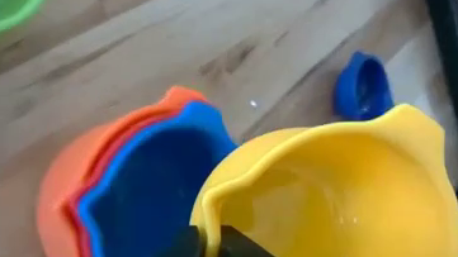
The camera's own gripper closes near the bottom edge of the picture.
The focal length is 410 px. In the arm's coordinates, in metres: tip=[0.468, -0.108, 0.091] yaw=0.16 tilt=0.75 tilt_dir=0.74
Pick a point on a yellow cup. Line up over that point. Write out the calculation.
Yellow cup: pixel (336, 234)
Where the gripper would land: (128, 232)
Gap right in the picture: about 0.050 m
Gap up in the picture: about 0.000 m
Picture right, in the arm's axes = (cos(yaw), sin(yaw)) = (cos(0.16), sin(0.16)) = (0.987, 0.159)
Picture up, in the arm's axes = (-sin(yaw), cos(yaw)) = (-0.159, 0.987)
Move = gap right * picture right + gap up * picture up = 0.050 * (0.987, 0.159) + 0.000 * (-0.159, 0.987) = (0.049, 0.008) m
Goal = tip + move = (0.468, -0.108) + (0.049, 0.008) = (0.517, -0.100) m
Distance to move = sqrt(0.049^2 + 0.008^2) = 0.050 m
Lined up before moving (within 0.02 m)? 0.050 >= 0.02, so no
